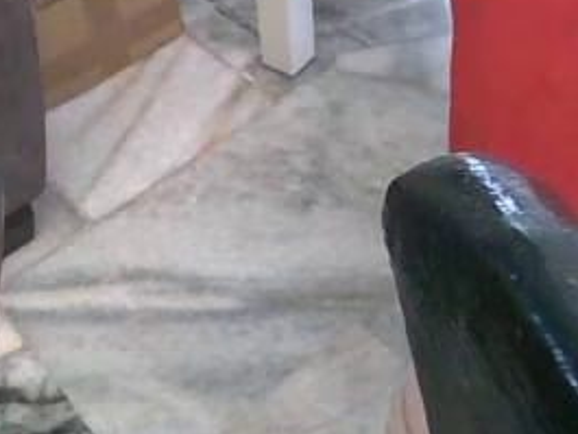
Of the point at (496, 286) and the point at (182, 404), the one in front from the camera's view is the point at (496, 286).
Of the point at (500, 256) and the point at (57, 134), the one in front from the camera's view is the point at (500, 256).
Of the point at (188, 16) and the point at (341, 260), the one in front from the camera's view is the point at (341, 260).
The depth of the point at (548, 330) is 7.1 cm.
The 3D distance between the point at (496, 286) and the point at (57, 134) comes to 100.6 cm.
